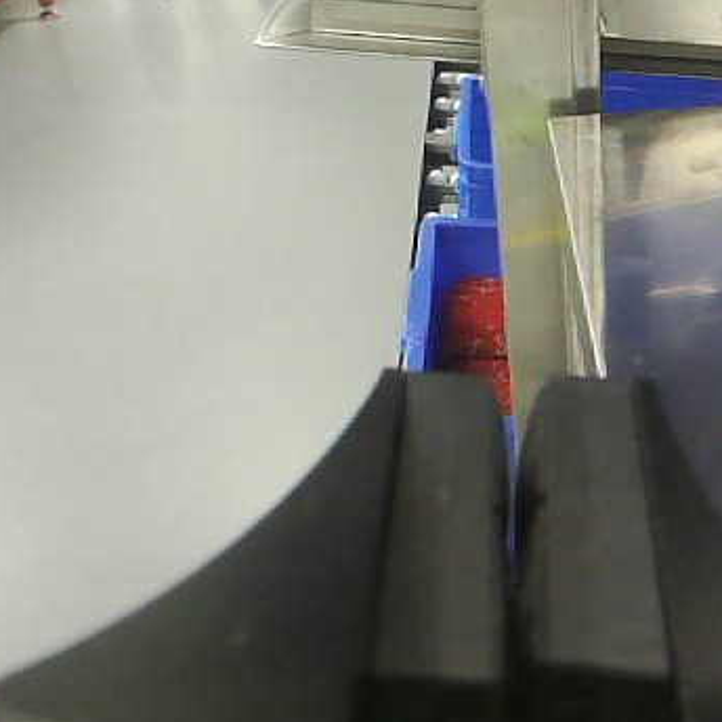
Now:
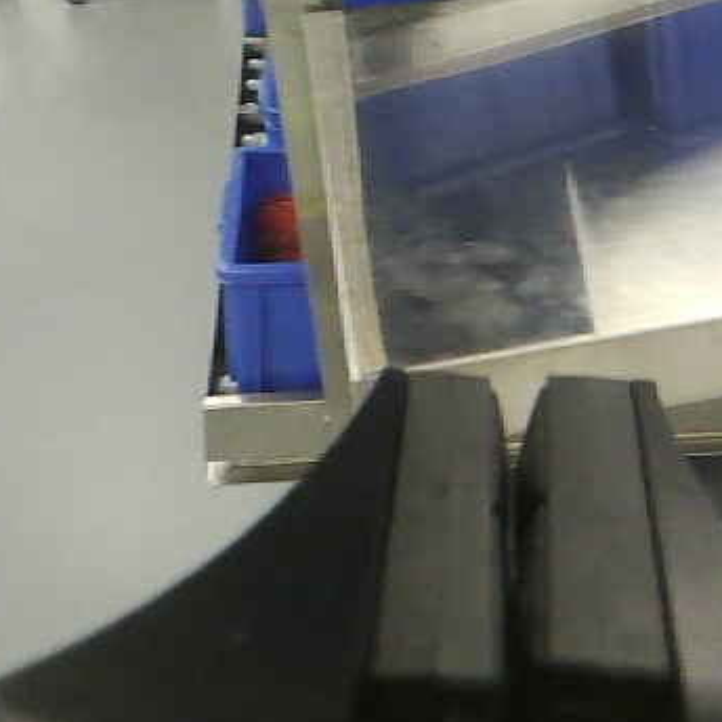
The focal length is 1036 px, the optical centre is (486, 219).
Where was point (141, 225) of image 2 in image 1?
[313, 245]
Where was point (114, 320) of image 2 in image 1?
[276, 361]
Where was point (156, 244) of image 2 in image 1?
[327, 270]
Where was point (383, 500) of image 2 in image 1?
on the gripper
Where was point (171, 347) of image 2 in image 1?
[334, 403]
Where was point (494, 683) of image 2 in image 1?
on the gripper
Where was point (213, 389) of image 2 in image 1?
hidden
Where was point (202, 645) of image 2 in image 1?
on the gripper
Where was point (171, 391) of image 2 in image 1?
hidden
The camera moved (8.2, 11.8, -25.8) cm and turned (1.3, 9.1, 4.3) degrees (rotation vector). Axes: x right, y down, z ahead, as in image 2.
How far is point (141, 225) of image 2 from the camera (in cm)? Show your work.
Match in image 1: (313, 245)
Lens distortion: small
Without the rotation = (313, 245) rotated by (-1.3, -9.1, -4.3) degrees = (141, 290)
Parallax in y = 290 - 225 = 65 px
Pixels from centre = 290 - 219 = 71 px
Depth = (focal length * move down - pixels from centre * move ahead) / parallax = (1036 * 11.8 - 71 * (-25.8)) / 65 = (12224.8 - (-1831.8)) / 65 = 14056.6 / 65 = 216.3 cm
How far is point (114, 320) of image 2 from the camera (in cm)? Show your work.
Match in image 1: (276, 361)
Lens distortion: small
Without the rotation = (276, 361) rotated by (-1.3, -9.1, -4.3) degrees = (109, 415)
Parallax in y = 415 - 320 = 95 px
Pixels from centre = 415 - 219 = 196 px
Depth = (focal length * move down - pixels from centre * move ahead) / parallax = (1036 * 11.8 - 196 * (-25.8)) / 95 = (12224.8 - (-5056.8)) / 95 = 17281.6 / 95 = 181.9 cm
